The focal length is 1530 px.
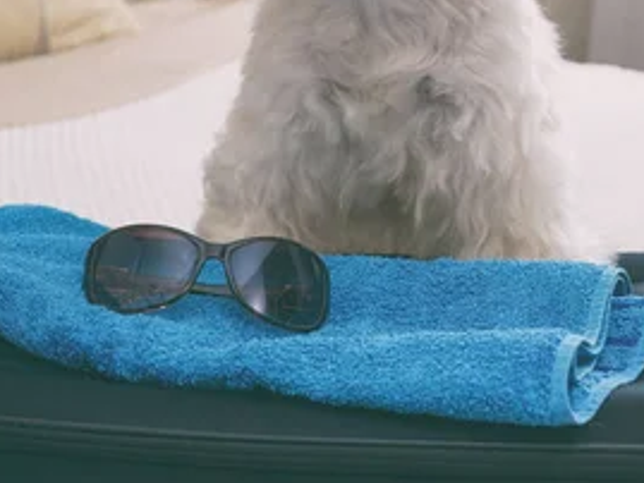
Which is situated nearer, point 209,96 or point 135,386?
point 135,386

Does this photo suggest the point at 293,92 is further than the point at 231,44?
No

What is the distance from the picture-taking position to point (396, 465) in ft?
2.60

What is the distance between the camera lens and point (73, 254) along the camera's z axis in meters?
1.01

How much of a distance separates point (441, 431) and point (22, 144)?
1.03 meters

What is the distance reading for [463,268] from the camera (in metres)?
0.98

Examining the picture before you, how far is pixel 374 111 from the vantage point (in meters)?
1.19

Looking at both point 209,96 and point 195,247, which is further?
point 209,96

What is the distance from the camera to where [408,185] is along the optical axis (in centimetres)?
123

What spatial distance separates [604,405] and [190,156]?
1.00 metres

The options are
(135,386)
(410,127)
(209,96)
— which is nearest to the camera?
(135,386)

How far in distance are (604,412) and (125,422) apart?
25 cm

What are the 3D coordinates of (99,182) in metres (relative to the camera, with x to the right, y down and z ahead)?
(-0.24, -0.06, 1.62)

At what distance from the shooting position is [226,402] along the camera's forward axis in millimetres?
823

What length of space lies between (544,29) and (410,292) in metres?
0.41

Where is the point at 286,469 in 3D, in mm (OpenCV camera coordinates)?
(-19, 118, 794)

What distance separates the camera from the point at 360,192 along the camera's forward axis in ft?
4.07

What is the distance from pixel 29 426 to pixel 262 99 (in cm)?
47

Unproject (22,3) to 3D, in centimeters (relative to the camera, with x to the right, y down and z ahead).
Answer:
(-43, -34, 217)

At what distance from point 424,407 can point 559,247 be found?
45cm

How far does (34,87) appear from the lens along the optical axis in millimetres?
2006

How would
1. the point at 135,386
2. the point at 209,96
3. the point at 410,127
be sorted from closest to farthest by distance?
the point at 135,386
the point at 410,127
the point at 209,96

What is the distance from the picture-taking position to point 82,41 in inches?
88.2
